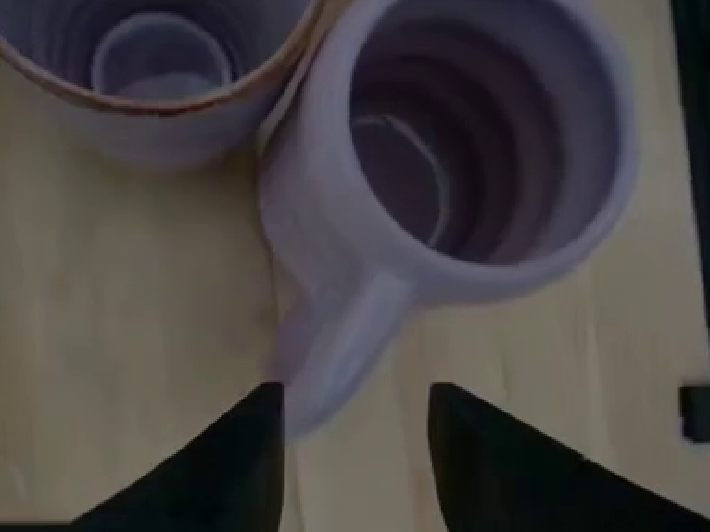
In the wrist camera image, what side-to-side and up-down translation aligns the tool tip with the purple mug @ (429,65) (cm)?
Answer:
2.4 centimetres right, 6.3 centimetres up.
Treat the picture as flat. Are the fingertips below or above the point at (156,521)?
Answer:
Above.
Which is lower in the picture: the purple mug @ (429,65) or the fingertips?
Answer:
The fingertips.
